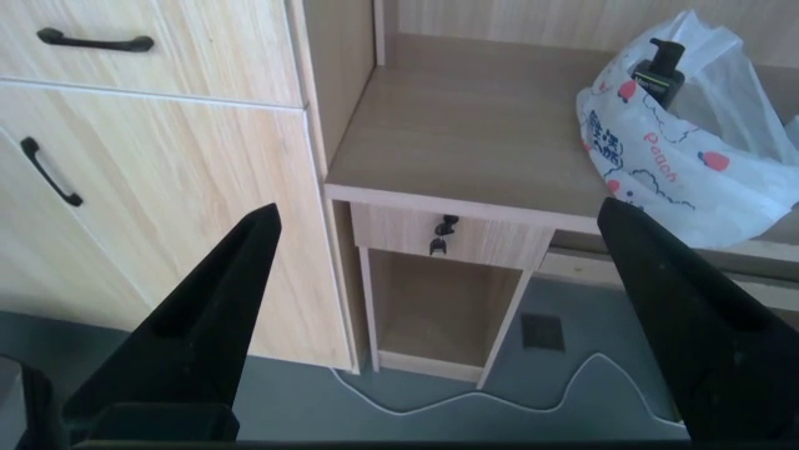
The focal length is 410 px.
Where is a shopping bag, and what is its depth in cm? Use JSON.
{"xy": [693, 131], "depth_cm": 43.4}
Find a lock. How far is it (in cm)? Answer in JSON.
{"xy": [440, 234], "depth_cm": 55.0}
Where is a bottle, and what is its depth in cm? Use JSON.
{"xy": [659, 73], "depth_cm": 53.5}
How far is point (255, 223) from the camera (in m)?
0.12
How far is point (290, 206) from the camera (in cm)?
56.8
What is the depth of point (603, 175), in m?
0.53
